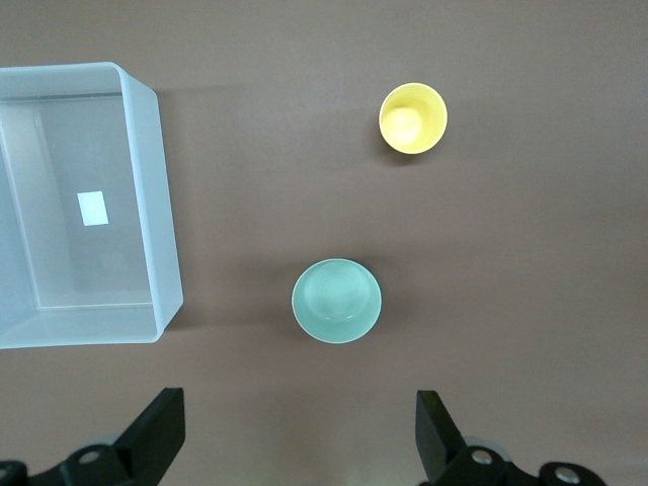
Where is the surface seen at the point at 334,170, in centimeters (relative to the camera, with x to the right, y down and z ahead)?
(1.0, -10.5, 53.6)

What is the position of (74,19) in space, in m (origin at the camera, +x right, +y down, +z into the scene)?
(-0.324, -0.292, 0.499)

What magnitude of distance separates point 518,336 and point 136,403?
0.602m

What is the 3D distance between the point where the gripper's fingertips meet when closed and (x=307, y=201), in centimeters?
40.2

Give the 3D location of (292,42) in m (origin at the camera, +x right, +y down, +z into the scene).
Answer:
(-0.045, -0.264, 0.502)

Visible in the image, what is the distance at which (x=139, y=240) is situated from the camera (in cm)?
56.1

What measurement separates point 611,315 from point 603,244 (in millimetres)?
111

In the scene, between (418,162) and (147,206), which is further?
(418,162)

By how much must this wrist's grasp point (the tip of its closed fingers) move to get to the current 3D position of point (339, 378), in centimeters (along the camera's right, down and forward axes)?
(3.0, 13.9, 43.9)

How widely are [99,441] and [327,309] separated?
1.427ft

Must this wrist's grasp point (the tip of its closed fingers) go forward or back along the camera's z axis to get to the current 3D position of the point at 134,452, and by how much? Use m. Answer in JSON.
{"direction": "back", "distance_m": 0.051}

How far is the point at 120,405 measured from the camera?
617 mm

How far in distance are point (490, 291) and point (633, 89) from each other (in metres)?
0.322

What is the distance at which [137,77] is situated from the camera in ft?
1.684

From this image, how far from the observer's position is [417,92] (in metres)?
0.465

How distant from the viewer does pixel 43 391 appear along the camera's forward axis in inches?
24.14

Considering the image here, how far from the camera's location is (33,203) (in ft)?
1.803

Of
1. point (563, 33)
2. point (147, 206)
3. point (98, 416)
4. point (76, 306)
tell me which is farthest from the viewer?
point (98, 416)

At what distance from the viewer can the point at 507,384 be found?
60.4 cm

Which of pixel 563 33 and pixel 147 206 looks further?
pixel 563 33

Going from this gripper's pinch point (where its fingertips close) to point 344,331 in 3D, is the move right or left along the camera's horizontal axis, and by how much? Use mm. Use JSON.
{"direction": "right", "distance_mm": 36}

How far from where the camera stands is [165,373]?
605mm

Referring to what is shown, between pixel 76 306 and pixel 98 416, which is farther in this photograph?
pixel 98 416

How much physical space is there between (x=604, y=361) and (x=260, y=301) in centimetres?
53.1

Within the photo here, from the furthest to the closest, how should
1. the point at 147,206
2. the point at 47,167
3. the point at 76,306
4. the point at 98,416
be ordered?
the point at 98,416, the point at 76,306, the point at 47,167, the point at 147,206

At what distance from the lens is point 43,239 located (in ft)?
1.841

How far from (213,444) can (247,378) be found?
0.136 m
